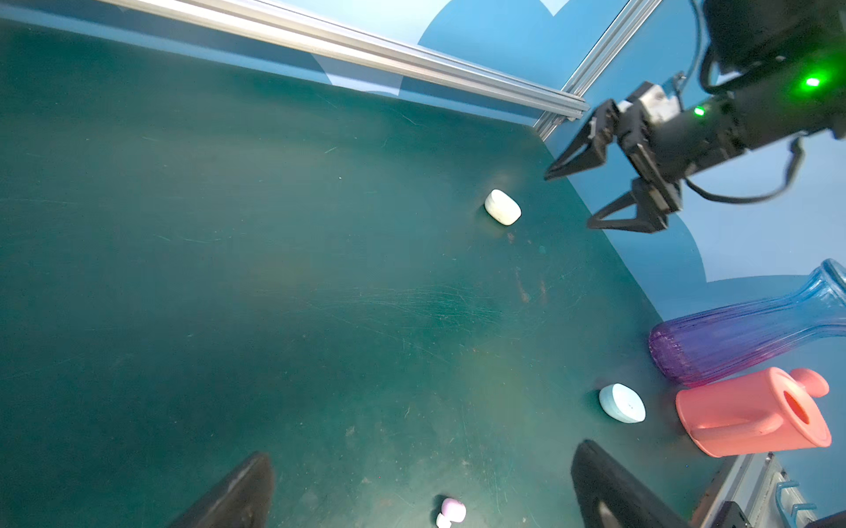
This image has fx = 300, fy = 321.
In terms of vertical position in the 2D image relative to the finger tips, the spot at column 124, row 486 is further down.
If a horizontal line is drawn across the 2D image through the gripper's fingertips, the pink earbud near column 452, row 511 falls below it.
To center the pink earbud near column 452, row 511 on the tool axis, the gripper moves 3.4cm right and 18.4cm down.
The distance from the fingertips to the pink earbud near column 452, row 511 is 20.8cm.
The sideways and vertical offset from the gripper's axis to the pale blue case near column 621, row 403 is 27.5cm right and 20.7cm down.
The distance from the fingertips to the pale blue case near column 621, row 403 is 41.1cm.
